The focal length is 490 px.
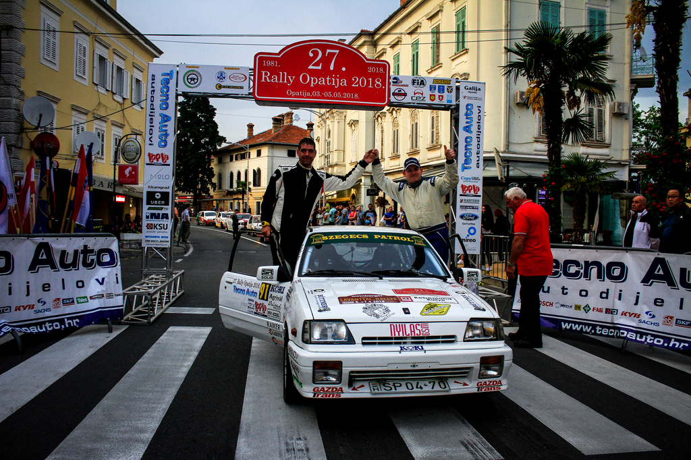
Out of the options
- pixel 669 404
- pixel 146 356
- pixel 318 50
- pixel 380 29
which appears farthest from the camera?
pixel 380 29

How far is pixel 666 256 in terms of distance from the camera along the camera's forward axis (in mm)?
6031

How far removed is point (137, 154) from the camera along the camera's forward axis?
18.3 m

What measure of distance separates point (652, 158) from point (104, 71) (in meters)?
23.9

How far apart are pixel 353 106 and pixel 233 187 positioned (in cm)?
6462

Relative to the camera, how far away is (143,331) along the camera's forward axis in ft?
21.5

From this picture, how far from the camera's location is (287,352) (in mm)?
3936

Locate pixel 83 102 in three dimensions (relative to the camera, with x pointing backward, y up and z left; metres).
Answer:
(-22.19, 5.73, 11.80)

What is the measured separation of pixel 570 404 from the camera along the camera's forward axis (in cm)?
422

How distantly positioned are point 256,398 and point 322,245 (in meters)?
1.56

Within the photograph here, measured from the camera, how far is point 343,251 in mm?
4895

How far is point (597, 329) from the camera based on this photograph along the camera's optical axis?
645cm

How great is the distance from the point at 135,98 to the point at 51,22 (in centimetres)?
883

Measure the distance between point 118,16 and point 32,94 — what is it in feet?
27.6

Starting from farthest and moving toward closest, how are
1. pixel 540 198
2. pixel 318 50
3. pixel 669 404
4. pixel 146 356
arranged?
pixel 540 198 → pixel 318 50 → pixel 146 356 → pixel 669 404

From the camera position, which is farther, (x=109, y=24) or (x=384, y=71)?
(x=109, y=24)

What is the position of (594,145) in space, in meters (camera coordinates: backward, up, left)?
(-23.67, 4.07, -11.98)

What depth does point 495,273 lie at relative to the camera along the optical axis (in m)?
11.8

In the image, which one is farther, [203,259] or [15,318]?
[203,259]

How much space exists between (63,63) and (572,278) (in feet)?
70.5

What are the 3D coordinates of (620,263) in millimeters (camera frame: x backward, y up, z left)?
(-6426, -436, -3586)

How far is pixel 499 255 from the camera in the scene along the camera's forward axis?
11.1 m

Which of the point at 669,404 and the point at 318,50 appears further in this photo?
the point at 318,50
